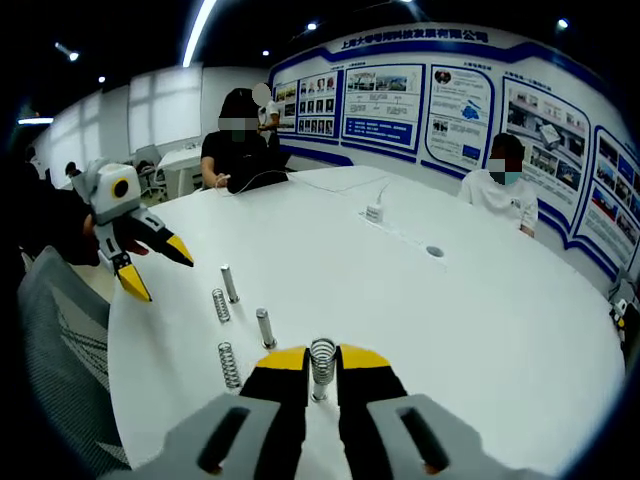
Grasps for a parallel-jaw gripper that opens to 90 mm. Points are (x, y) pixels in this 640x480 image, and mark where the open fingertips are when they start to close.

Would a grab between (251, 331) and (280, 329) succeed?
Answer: Yes

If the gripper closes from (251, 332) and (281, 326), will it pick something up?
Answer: Yes

